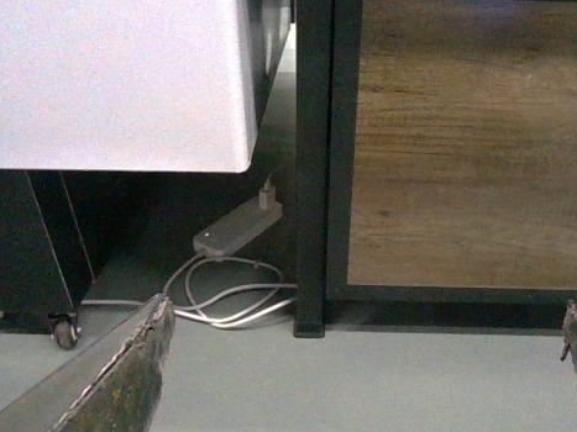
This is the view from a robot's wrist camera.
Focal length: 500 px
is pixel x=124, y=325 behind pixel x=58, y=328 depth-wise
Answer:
no
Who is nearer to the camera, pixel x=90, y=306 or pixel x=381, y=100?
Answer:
pixel x=381, y=100
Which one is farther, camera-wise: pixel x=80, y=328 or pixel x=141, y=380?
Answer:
pixel x=80, y=328
